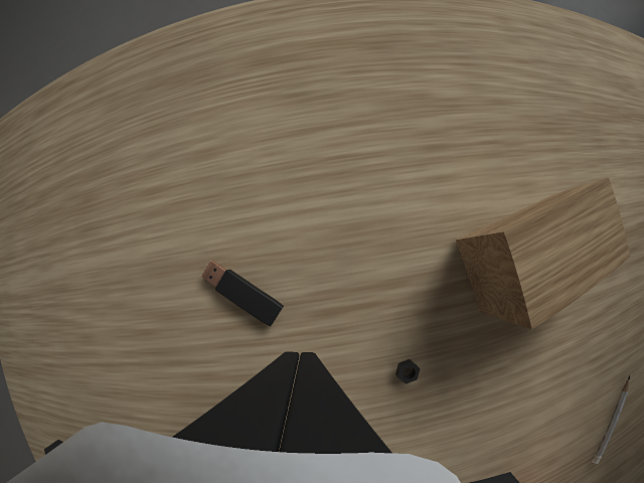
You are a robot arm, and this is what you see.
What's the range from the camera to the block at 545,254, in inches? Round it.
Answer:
That's 5in.
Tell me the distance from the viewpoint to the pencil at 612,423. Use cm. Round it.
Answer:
It's roughly 16cm from the lens.
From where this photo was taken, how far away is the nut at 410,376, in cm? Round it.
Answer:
Roughly 18cm.
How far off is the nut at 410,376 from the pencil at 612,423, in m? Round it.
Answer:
That's roughly 0.23m.
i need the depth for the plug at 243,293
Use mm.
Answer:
About 177mm from the camera.
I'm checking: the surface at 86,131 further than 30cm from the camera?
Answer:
Nope.
